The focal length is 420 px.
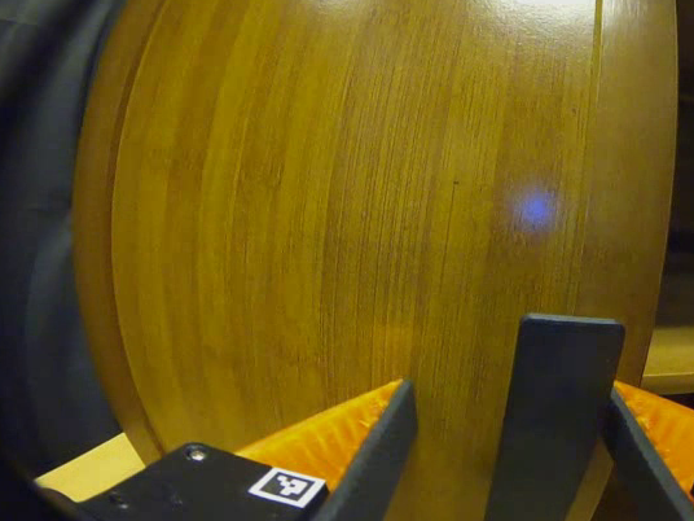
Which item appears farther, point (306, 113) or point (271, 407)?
point (271, 407)

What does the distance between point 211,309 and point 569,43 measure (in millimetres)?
186

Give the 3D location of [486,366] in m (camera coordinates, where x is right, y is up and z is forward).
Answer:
(0.047, -0.045, 0.141)

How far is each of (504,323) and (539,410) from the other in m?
0.037

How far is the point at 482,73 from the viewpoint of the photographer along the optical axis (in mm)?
122

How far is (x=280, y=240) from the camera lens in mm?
158

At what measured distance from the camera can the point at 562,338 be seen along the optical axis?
0.375ft

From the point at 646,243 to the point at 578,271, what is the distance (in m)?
0.028

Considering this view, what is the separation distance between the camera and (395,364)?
0.499ft

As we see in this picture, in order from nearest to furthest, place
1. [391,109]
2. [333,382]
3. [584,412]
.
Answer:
[584,412]
[391,109]
[333,382]

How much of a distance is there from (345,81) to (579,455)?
0.173 meters

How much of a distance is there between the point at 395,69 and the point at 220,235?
0.329 ft

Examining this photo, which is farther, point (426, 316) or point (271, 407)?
point (271, 407)

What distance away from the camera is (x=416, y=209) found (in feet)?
0.456

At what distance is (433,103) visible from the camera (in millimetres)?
130

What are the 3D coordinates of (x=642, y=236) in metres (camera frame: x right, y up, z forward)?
(0.099, 0.006, 0.115)

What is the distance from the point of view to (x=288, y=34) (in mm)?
142

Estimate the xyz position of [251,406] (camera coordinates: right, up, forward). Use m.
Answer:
(-0.050, -0.076, 0.181)

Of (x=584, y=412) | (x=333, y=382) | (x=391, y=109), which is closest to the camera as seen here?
(x=584, y=412)

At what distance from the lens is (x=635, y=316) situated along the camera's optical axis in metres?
0.120

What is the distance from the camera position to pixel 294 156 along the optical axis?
150 mm

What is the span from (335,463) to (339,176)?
0.343 ft
